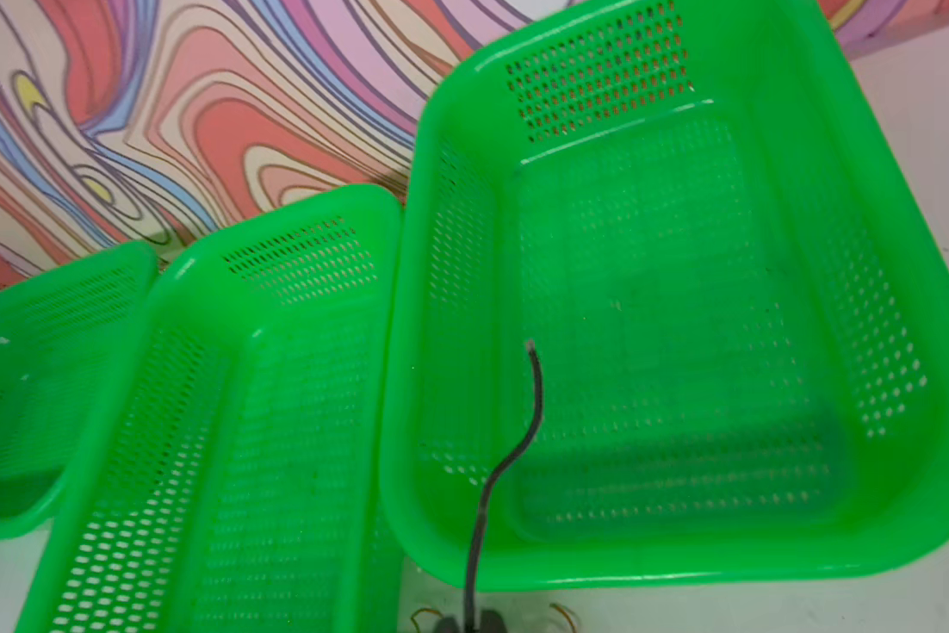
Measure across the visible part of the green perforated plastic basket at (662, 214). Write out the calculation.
Real span: about 27.3 cm
Opposite edges: (397, 281), (940, 257)
Span in pixels = sqrt((940 - 397)^2 + (281 - 257)^2) = 544 px
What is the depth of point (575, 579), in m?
0.242
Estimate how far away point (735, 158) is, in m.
0.415
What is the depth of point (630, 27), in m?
0.424
